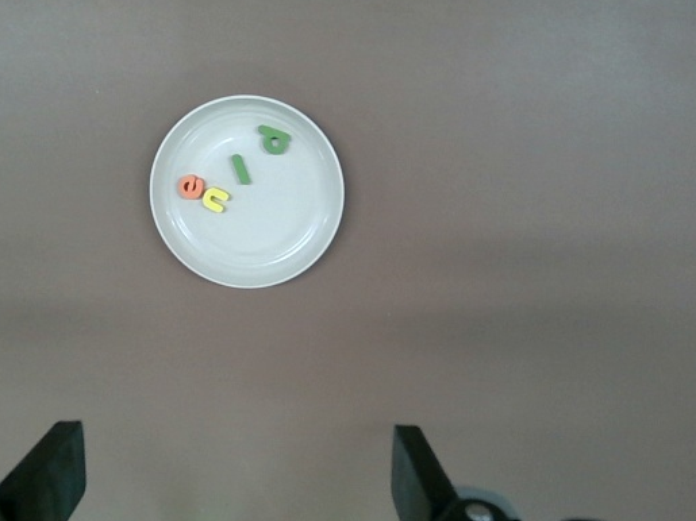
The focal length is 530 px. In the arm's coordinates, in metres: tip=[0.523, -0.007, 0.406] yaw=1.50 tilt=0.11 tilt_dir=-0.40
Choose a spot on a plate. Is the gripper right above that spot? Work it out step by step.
Plate: at (276, 224)
Spot straight below the gripper: (277, 219)
Error right in the image ≈ -0.001 m
Error up in the image ≈ -0.005 m
Image right, in the arm's axes = (cos(yaw), sin(yaw)) = (cos(1.50), sin(1.50)) = (0.071, 0.997)
Image up, in the arm's axes = (-sin(yaw), cos(yaw)) = (-0.997, 0.071)
Move = error right · image right + error up · image up = -0.001 · (0.071, 0.997) + (-0.005) · (-0.997, 0.071) = (0.005, -0.001) m
Target = tip + move = (0.523, -0.007) + (0.005, -0.001) = (0.528, -0.008) m
Distance to move = √(0.005² + (-0.001)²) = 0.005 m
Lined up (within 0.02 m)? 0.005 < 0.02, so yes
